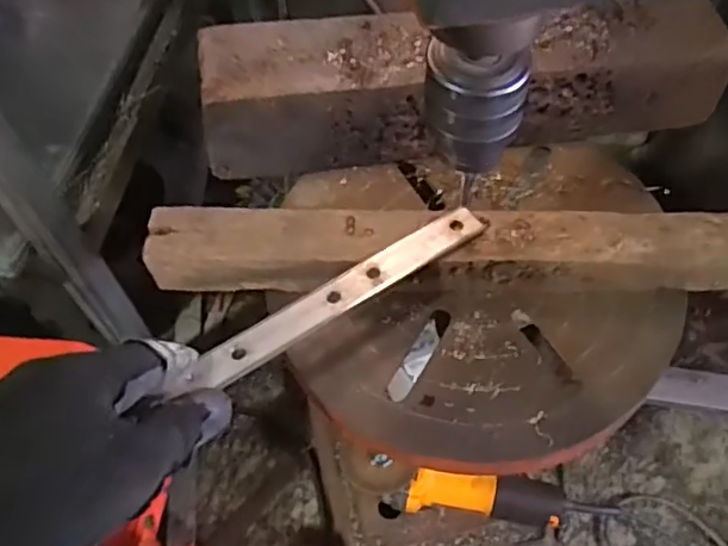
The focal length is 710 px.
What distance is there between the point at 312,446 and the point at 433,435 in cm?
64.4

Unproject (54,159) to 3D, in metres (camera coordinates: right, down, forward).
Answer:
(-0.351, -0.129, 0.874)

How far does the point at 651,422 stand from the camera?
1071 mm

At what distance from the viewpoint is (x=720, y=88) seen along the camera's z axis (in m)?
0.558

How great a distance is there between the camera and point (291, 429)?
1099 mm

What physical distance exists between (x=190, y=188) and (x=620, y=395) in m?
0.902

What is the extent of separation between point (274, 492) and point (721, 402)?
2.126 ft

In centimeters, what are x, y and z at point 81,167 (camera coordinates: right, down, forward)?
(-33.4, -12.5, 90.7)

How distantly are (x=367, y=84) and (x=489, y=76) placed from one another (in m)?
0.173

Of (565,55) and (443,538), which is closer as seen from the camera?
(565,55)

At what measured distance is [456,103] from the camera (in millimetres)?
384

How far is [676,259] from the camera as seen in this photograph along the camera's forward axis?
47.7cm

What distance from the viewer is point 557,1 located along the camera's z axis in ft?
0.918

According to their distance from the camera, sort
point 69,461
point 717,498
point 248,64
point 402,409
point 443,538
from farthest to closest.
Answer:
point 717,498 → point 443,538 → point 248,64 → point 402,409 → point 69,461

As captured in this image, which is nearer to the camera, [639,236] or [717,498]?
[639,236]

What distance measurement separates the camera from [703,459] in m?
1.023

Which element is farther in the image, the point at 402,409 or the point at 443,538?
the point at 443,538

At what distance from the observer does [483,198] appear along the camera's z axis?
56.6 centimetres

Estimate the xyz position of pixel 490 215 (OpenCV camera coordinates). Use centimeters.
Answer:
(9.1, -4.1, 49.9)

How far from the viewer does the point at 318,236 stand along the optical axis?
494mm

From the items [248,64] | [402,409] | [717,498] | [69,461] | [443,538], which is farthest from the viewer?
[717,498]

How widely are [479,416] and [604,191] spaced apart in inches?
9.01

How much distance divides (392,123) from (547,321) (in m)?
0.194
